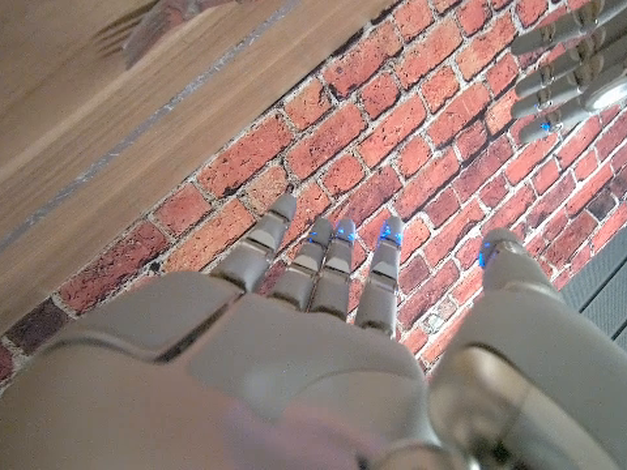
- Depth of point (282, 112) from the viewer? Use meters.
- Approximately 0.572 m.
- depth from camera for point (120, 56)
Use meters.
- Maybe 0.211 m.
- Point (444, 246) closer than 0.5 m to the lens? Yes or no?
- No
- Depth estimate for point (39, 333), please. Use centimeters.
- That's 56.2 cm.
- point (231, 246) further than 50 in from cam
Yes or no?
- No
